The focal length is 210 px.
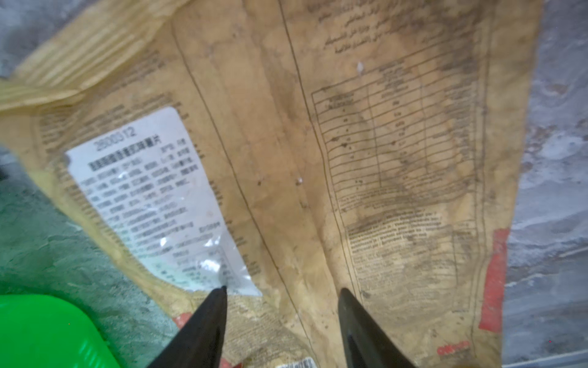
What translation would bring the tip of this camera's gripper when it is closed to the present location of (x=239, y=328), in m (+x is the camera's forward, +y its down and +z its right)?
(0.053, 0.049, -0.032)

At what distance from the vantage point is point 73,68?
0.257 feet

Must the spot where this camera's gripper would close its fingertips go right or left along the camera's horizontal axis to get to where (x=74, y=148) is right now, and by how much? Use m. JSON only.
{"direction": "left", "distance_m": 0.082}

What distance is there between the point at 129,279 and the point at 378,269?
15.5 cm

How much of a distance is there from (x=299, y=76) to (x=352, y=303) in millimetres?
88

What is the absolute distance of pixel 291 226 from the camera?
116 millimetres

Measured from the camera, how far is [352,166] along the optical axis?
10.1 cm

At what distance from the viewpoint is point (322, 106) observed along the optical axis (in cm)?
8.9

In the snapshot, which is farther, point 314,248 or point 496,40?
point 314,248

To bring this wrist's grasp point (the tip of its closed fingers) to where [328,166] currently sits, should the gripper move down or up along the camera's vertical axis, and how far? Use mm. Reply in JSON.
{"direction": "up", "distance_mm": 57}

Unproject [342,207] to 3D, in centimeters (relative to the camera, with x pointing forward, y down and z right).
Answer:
(11.2, 1.3, 3.2)

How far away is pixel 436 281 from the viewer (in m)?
0.128

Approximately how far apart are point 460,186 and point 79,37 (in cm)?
17.5

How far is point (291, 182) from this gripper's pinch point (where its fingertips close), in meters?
0.051

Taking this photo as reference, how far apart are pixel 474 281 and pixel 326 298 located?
0.301ft

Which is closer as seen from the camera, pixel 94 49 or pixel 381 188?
pixel 94 49

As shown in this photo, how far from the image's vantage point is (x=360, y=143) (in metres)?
0.096

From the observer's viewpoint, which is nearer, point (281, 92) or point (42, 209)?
point (281, 92)

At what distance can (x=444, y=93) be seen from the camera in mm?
86

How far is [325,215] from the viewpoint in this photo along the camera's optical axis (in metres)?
0.114

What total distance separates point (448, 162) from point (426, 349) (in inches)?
5.62

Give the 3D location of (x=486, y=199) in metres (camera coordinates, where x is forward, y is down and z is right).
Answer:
(0.104, 0.008, 0.104)

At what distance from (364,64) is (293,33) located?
31mm

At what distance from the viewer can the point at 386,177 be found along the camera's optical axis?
4.03 inches

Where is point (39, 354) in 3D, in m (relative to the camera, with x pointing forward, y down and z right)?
(0.126, 0.100, -0.149)
